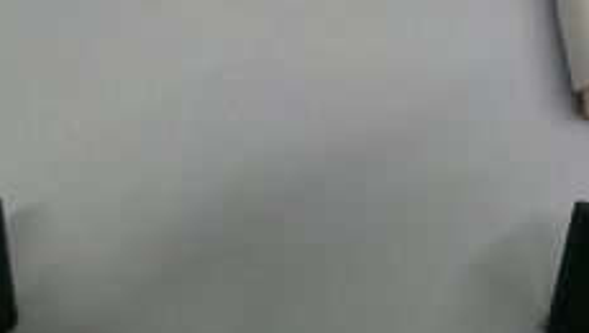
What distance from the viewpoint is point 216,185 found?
0.111 meters

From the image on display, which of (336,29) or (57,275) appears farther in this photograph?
(336,29)

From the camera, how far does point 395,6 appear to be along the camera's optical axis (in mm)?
137

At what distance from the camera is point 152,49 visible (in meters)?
0.126

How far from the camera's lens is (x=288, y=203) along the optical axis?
111 millimetres

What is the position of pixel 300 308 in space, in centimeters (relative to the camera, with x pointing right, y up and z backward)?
(0.1, -2.6, -10.2)

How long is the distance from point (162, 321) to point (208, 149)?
36 millimetres

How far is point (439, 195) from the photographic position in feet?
0.376

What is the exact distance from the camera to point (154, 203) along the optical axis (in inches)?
4.27

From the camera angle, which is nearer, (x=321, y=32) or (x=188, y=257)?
(x=188, y=257)

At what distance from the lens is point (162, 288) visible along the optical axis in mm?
101

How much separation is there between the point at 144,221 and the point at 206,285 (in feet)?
0.058

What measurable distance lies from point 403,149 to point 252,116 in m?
0.032

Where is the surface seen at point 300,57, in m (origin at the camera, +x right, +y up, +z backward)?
(0.001, 0.025, -0.128)

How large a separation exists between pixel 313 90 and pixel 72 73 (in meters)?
0.054

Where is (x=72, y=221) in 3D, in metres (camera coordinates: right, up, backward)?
(-0.044, -0.011, -0.105)

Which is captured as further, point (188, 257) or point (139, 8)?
point (139, 8)

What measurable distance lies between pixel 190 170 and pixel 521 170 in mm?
67

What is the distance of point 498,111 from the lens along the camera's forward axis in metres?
0.125

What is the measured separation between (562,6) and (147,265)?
109 mm

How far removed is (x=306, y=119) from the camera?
12.0cm
